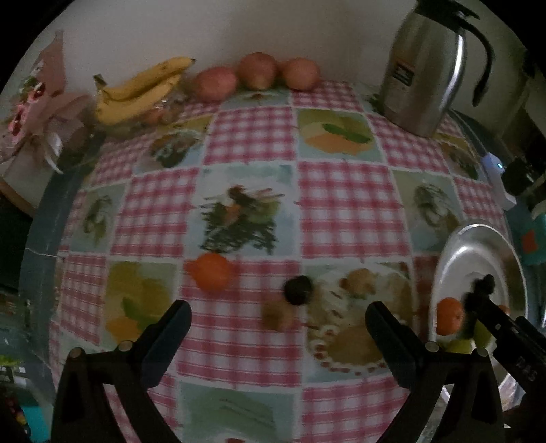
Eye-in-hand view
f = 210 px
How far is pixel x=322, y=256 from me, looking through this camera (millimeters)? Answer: 205mm.
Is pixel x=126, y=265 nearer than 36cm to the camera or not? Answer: Yes.
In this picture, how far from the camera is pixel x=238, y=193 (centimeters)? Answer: 24cm.
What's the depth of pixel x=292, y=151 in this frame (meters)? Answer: 0.26m.
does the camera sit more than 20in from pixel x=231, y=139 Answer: No.
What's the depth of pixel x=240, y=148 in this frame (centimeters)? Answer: 26cm.
